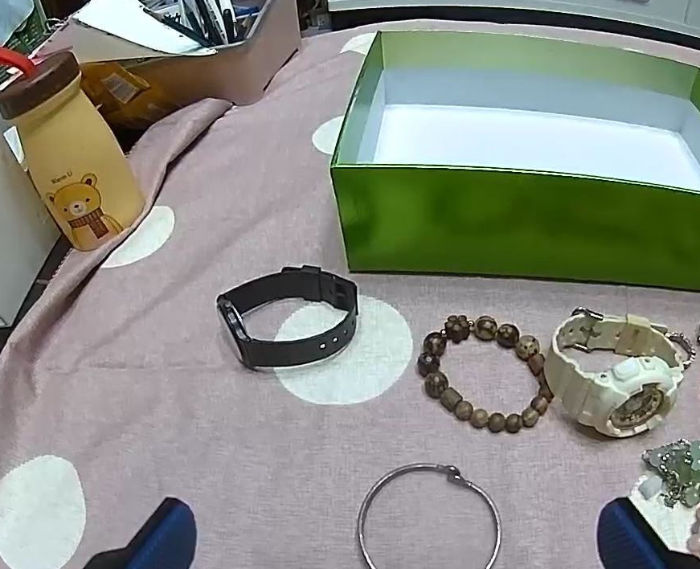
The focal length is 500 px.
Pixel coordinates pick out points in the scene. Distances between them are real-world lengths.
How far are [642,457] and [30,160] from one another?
40.7 cm

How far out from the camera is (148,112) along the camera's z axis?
42.5 centimetres

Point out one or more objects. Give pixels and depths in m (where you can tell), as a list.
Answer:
- black band (285,325)
- cream watch (616,374): 0.180 m
- silver bangle (429,543)
- yellow bear bottle (72,160): 0.293 m
- brown bead bracelet (485,374)
- pen tray (227,51): 0.413 m

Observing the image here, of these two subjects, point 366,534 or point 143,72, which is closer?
point 366,534

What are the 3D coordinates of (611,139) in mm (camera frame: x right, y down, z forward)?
(211, -128, 358)

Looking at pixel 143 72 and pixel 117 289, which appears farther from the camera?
pixel 143 72

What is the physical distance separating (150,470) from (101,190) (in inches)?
8.05

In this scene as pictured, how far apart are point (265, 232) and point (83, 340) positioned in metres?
0.137

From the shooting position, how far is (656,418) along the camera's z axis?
187 mm

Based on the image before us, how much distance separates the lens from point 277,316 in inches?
10.67

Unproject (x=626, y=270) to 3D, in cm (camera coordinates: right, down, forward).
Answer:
(15.4, -1.2, 24.7)

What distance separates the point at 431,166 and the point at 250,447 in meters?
0.155

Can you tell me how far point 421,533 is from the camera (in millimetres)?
183

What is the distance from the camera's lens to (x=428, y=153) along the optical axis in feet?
1.168

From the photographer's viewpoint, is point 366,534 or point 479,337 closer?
point 366,534

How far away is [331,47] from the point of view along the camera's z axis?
0.532 metres

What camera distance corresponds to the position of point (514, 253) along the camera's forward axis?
0.832 feet

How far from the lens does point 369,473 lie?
204 mm
